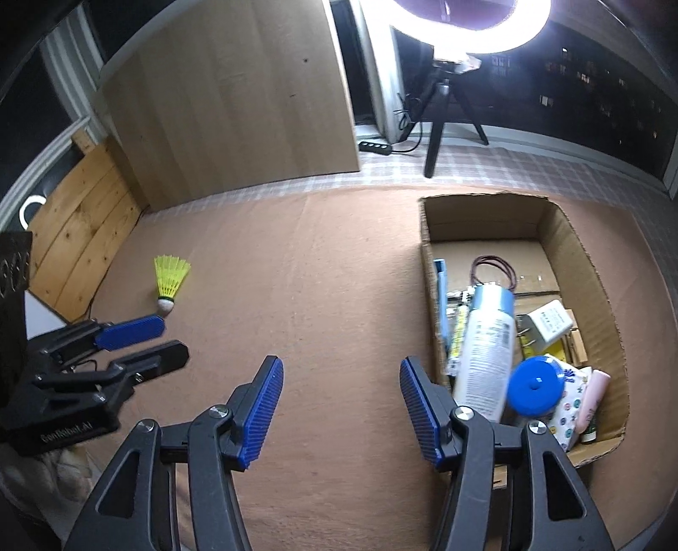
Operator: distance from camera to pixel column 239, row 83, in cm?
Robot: ~30.1 centimetres.
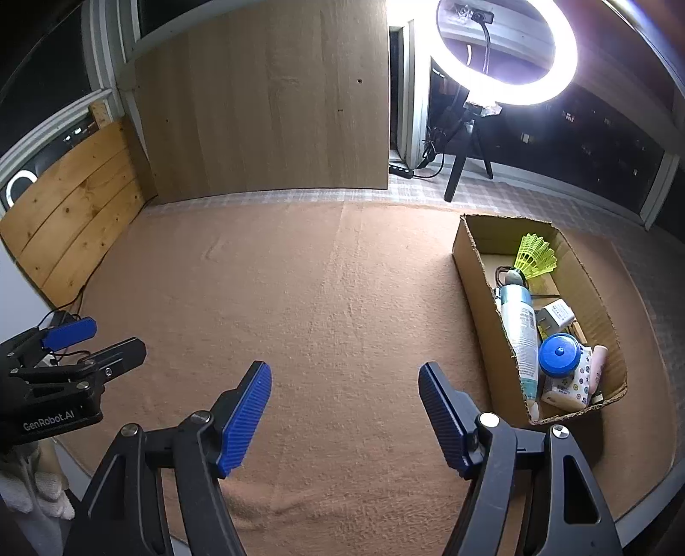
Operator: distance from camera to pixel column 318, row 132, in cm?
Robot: ~39.9 centimetres.
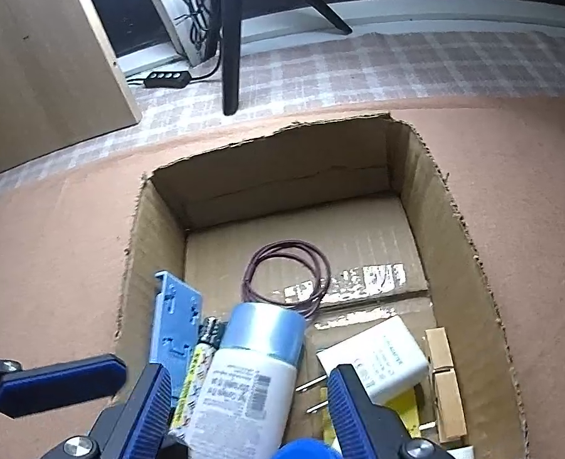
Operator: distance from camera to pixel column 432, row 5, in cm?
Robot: ~40.8 centimetres.
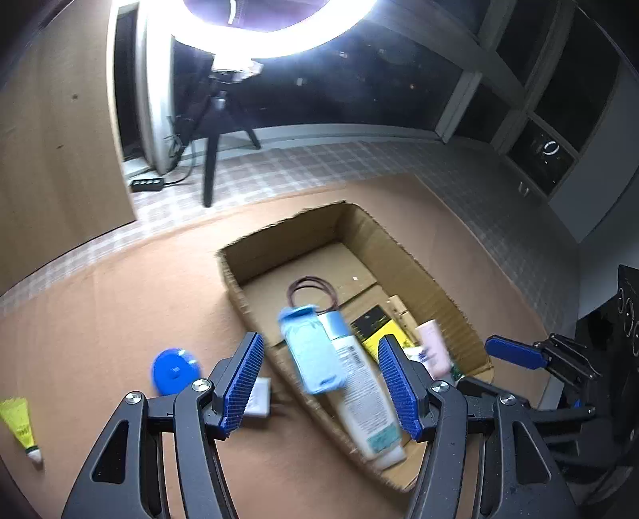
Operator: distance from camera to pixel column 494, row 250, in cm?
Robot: ~42.3 centimetres.
